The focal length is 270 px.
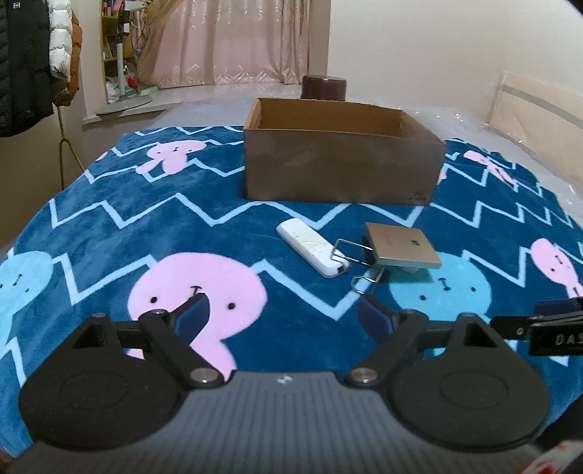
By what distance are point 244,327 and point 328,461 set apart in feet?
0.737

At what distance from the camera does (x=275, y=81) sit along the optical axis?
1891 millimetres

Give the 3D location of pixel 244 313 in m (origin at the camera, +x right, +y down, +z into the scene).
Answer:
(-0.041, 0.083, 0.263)

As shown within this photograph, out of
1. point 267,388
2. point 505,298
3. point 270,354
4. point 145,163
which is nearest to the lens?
point 267,388

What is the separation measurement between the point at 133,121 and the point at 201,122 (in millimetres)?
810

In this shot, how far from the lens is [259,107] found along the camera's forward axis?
51.6 cm

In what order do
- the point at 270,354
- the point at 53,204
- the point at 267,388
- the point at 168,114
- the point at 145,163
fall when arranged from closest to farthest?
the point at 267,388, the point at 270,354, the point at 53,204, the point at 145,163, the point at 168,114

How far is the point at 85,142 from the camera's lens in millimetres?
1324

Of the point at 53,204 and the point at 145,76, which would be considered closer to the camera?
the point at 53,204

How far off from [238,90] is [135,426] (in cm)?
178.3

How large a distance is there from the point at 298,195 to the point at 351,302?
0.696 ft

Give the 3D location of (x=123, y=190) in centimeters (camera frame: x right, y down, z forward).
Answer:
(-31.0, -7.8, 45.1)

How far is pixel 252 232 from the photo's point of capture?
1.220ft

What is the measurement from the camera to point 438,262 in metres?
0.286

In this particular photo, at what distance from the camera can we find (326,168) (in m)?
0.408

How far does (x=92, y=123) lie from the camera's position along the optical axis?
126.4 centimetres

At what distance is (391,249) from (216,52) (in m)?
2.091

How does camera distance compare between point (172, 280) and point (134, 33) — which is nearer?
point (172, 280)

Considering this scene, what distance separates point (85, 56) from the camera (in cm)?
104.2

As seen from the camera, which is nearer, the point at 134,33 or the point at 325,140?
the point at 325,140

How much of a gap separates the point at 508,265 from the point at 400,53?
4.527ft

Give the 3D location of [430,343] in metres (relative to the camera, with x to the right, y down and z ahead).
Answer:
(0.054, 0.042, 0.084)

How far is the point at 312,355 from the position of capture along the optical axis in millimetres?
229
